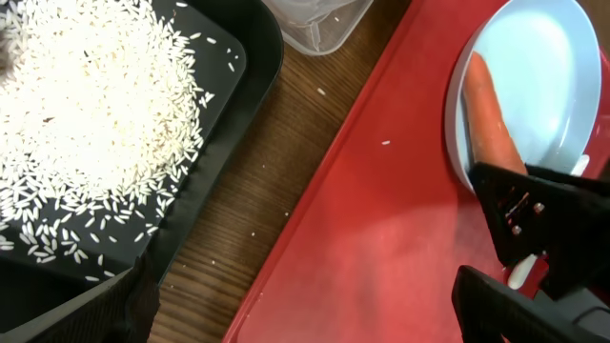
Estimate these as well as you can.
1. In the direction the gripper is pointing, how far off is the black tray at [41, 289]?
about 4.5 cm
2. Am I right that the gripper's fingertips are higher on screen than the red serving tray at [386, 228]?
no
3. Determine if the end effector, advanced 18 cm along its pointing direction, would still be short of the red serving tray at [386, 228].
no
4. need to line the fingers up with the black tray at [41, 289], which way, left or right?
left
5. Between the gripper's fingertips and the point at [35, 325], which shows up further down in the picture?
the point at [35, 325]
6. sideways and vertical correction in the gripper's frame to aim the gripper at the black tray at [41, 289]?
13.6 cm to the left, 5.2 cm down
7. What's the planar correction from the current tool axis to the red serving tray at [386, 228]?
6.7 cm to the right, 8.0 cm down
